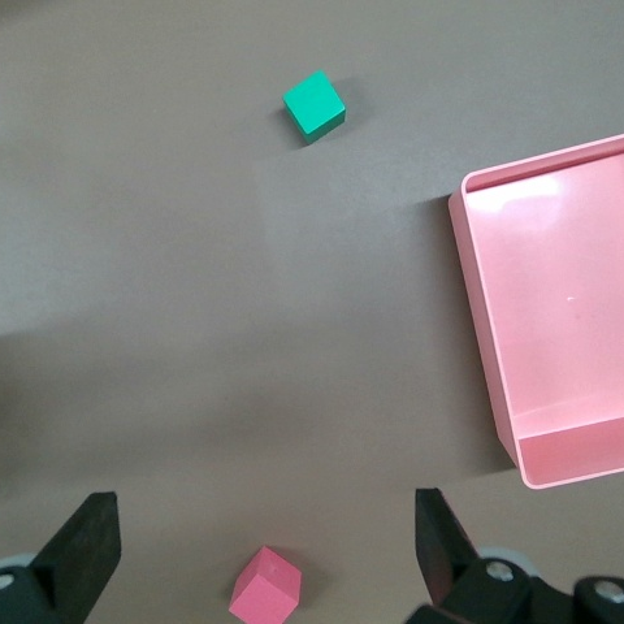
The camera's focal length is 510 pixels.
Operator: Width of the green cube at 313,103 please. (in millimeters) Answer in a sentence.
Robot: The real-world width of the green cube at 313,103 is close to 50 mm.
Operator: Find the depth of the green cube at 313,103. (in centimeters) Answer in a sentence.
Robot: In camera coordinates, the green cube at 313,103 has a depth of 52.1 cm.
